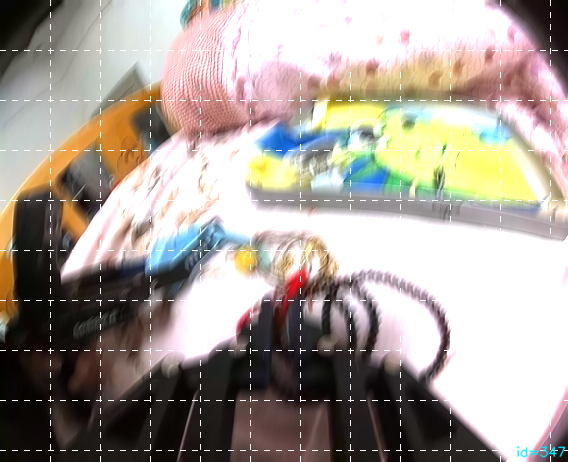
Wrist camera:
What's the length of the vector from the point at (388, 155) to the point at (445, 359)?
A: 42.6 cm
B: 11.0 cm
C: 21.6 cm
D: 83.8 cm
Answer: C: 21.6 cm
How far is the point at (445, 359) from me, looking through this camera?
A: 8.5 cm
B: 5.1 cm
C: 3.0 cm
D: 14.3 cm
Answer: A: 8.5 cm
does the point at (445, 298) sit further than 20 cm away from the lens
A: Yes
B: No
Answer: B: No
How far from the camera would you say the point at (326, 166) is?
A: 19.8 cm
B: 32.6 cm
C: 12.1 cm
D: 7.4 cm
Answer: A: 19.8 cm
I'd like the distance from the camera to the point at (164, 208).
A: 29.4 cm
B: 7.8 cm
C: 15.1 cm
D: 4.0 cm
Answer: A: 29.4 cm
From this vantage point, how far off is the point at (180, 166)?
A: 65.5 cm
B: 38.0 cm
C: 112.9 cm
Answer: B: 38.0 cm
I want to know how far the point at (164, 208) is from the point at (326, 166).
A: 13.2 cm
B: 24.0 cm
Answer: B: 24.0 cm
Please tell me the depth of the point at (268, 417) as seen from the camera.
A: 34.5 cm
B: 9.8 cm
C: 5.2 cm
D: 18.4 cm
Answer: B: 9.8 cm
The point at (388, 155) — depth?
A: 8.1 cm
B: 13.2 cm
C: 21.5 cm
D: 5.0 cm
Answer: C: 21.5 cm
